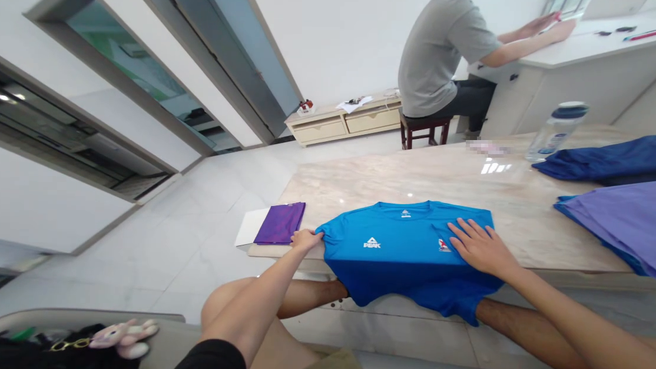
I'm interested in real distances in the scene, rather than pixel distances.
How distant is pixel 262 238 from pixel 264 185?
4.504ft

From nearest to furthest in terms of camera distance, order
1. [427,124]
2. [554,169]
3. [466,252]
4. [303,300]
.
[466,252] < [303,300] < [554,169] < [427,124]

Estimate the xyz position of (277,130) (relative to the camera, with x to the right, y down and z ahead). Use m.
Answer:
(-0.820, -1.143, 3.138)

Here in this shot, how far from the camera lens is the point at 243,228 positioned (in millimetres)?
1242

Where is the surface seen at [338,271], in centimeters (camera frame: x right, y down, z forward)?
(3.4, 37.3, 56.1)

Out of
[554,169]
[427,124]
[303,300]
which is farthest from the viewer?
[427,124]

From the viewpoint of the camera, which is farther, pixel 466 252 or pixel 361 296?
pixel 361 296

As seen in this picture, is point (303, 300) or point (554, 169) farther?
point (554, 169)

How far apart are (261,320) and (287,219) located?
1.568 feet

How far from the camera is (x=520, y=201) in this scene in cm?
51.8

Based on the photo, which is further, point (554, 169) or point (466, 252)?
point (554, 169)

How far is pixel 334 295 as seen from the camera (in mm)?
583

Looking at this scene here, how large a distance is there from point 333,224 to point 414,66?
106.8 cm

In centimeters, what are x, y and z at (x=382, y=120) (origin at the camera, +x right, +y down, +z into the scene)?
(55.1, -84.1, 188.2)

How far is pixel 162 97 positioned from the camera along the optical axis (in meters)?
5.829

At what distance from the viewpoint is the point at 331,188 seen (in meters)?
0.832

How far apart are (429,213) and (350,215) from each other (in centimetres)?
25.8

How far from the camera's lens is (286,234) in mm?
667

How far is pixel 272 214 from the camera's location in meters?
0.791

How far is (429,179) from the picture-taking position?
70.9 cm

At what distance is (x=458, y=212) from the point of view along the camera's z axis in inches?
20.82

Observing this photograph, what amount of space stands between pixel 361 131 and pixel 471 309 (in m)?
2.026

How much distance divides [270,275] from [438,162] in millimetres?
828
